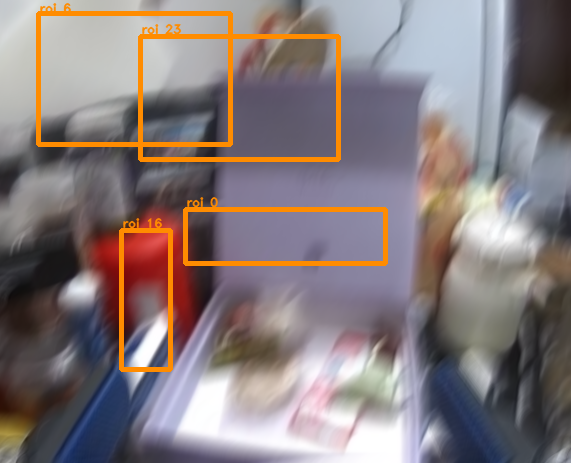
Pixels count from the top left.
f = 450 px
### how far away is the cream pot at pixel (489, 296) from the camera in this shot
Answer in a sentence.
The cream pot at pixel (489, 296) appears at a camera distance of 0.416 m.

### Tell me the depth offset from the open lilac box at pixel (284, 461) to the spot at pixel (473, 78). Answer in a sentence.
The additional distance from the camera to the spot at pixel (473, 78), beyond the open lilac box at pixel (284, 461), is 0.667 m.

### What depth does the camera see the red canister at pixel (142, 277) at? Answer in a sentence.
From where the picture was taken, the red canister at pixel (142, 277) is about 0.411 m away.

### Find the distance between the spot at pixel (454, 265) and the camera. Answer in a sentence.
In camera coordinates, the spot at pixel (454, 265) has a depth of 0.451 m.

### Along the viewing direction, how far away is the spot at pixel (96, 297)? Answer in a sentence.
The range from the camera to the spot at pixel (96, 297) is 0.363 m.

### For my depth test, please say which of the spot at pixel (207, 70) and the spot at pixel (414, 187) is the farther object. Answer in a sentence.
Of the spot at pixel (207, 70) and the spot at pixel (414, 187), the one farther from the camera is the spot at pixel (207, 70).

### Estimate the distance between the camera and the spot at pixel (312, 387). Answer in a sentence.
Along the camera's viewing axis, the spot at pixel (312, 387) is 0.431 m out.

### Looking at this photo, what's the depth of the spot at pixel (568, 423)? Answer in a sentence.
The scene depth at the spot at pixel (568, 423) is 0.363 m.

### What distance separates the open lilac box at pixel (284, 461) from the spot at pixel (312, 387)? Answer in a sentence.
The 3D distance between the open lilac box at pixel (284, 461) and the spot at pixel (312, 387) comes to 0.128 m.

